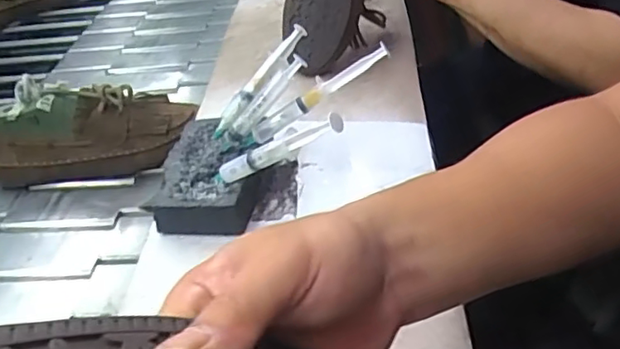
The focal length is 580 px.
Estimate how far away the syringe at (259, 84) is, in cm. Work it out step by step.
Endpoints: (306, 32), (215, 138)
True size ≈ 13.7 cm
Apparent size = √((306 − 215)² + (138 − 32)²) = 140 px
Depth = focal length × true size ÷ apparent size = 580 × 13.7 ÷ 140 = 56.8 cm
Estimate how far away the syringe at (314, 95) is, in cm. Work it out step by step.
Endpoints: (249, 141), (385, 45)
True size ≈ 14.8 cm
Apparent size = √((385 − 249)² + (141 − 45)²) = 166 px
Depth = focal length × true size ÷ apparent size = 580 × 14.8 ÷ 166 = 51.7 cm
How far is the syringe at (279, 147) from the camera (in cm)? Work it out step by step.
Endpoints: (215, 179), (343, 120)
True size ≈ 11.1 cm
Apparent size = √((343 − 215)² + (179 − 120)²) = 141 px
Depth = focal length × true size ÷ apparent size = 580 × 11.1 ÷ 141 = 45.7 cm
